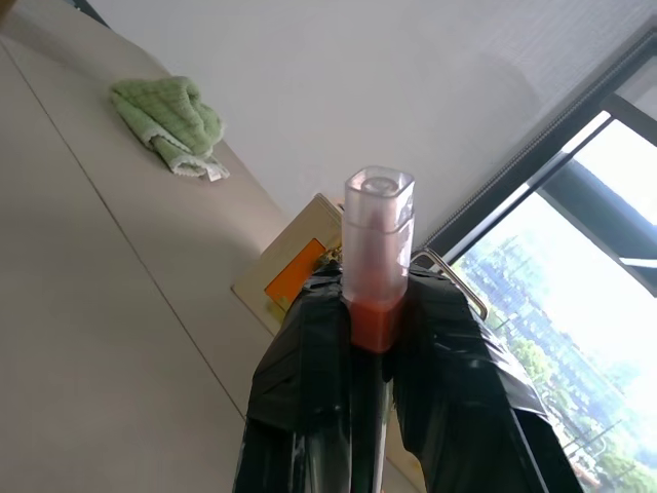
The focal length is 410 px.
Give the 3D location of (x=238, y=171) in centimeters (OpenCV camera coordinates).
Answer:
(-13.6, -12.1, 65.3)

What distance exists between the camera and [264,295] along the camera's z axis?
35.7 centimetres

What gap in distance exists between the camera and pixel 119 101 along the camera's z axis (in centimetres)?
46.1

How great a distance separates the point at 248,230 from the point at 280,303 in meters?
0.162

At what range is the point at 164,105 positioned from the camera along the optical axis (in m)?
0.456

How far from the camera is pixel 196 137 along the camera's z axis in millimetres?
478

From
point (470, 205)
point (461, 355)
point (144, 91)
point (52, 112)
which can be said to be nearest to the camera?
point (461, 355)

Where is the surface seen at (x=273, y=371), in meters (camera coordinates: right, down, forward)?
(-0.008, 0.019, 0.062)

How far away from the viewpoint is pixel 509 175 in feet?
2.590

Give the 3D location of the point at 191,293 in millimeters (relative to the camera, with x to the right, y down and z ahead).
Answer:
(-103, 37, 317)

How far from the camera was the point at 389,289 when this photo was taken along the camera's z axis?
7.2cm

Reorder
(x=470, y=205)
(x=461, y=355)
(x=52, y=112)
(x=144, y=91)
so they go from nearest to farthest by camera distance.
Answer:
(x=461, y=355) → (x=52, y=112) → (x=144, y=91) → (x=470, y=205)

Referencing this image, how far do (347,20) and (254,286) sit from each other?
0.645 m

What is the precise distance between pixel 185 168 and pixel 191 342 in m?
0.258

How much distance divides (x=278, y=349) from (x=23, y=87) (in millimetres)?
421

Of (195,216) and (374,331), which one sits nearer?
(374,331)

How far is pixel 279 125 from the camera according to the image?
0.807m

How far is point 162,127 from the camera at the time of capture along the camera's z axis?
1.521 feet

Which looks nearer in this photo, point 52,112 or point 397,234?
point 397,234

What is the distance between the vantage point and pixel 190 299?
31.0cm

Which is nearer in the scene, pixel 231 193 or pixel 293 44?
pixel 231 193

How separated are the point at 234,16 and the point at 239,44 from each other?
0.195ft

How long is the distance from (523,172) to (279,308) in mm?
638
